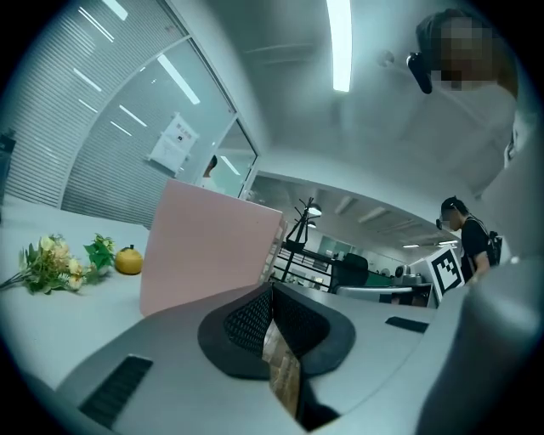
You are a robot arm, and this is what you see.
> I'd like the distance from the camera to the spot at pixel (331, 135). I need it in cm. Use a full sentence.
The spot at pixel (331, 135) lies at roughly 214.8 centimetres from the camera.
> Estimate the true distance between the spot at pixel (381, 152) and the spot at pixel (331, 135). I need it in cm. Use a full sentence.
A straight line from the spot at pixel (381, 152) to the spot at pixel (331, 135) would be 104.9 centimetres long.
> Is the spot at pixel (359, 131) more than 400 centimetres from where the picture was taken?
no
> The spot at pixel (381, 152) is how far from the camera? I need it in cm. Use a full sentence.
Relative to the camera, the spot at pixel (381, 152) sits at a depth of 185.3 centimetres.
